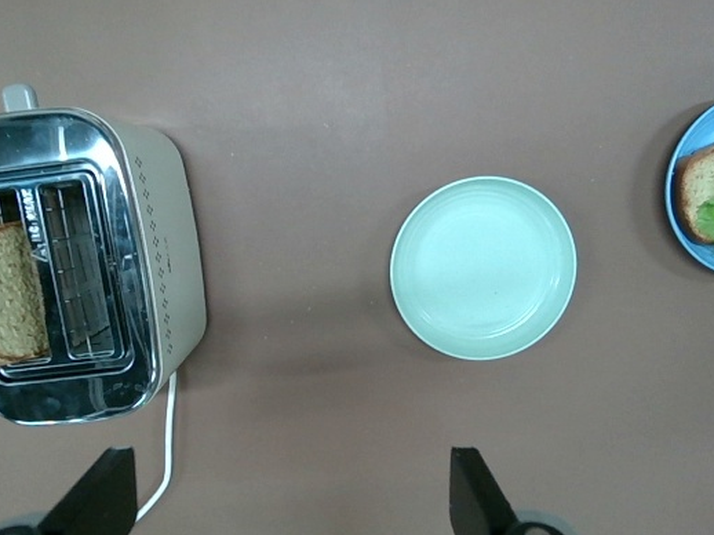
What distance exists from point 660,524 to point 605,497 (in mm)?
76

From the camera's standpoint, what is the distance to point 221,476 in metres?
0.626

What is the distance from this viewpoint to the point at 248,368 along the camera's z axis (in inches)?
23.88

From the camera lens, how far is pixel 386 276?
597 millimetres

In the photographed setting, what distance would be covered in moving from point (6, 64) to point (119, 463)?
22.73 inches

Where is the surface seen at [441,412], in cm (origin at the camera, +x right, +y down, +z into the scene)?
(9.7, 16.7, 62.4)

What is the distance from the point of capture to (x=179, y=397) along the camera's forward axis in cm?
60.8

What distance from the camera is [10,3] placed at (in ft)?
1.746

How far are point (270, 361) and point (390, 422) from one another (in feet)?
0.511

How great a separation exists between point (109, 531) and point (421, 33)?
1.779 feet

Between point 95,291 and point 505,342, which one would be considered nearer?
point 95,291

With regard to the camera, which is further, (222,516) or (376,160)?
(222,516)

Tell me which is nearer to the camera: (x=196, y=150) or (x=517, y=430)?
(x=196, y=150)

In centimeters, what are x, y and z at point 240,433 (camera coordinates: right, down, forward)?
(-13.6, 19.3, 61.8)

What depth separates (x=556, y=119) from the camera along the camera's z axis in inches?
22.72

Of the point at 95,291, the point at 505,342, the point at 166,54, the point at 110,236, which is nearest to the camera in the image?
the point at 110,236

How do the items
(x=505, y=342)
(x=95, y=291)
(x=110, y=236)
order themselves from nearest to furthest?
(x=110, y=236), (x=95, y=291), (x=505, y=342)

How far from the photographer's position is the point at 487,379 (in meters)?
0.620

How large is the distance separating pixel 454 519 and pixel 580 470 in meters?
0.574

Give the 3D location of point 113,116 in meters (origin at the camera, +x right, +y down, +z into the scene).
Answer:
(-0.262, -0.163, 0.556)

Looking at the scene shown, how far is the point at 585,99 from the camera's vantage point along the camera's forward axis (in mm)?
575

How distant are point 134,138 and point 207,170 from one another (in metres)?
0.136

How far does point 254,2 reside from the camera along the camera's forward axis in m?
0.544
